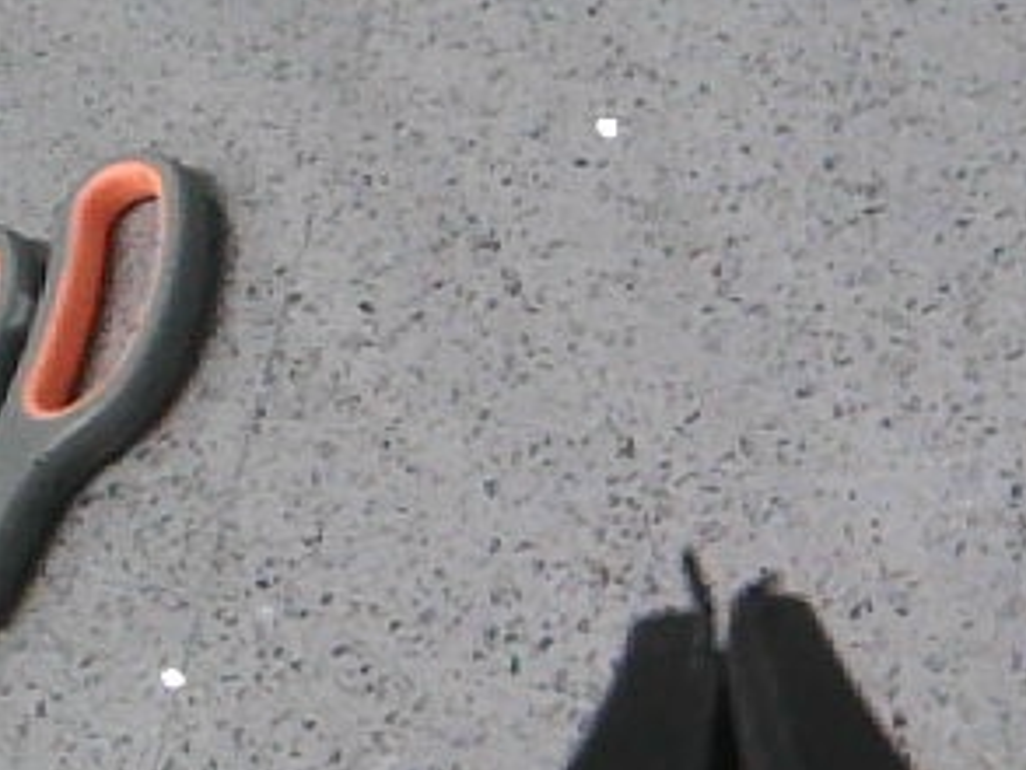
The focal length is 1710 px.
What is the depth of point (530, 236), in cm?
33.0
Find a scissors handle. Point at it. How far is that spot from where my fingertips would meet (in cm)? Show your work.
Where the fingertips would meet: at (744, 733), depth: about 11.7 cm
Scissors handle: at (64, 425), depth: about 32.2 cm
Ahead = object depth - fingertip depth = 32.2 - 11.7 = 20.5 cm
Right of the fingertips: about -12.6 cm
Down from the fingertips: about -0.3 cm
Straight-line distance = sqrt(ahead^2 + right^2 + down^2) = sqrt(20.5^2 + (-12.6)^2 + (-0.3)^2) = 24.1 cm
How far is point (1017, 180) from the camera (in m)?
0.30
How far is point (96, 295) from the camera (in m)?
0.35
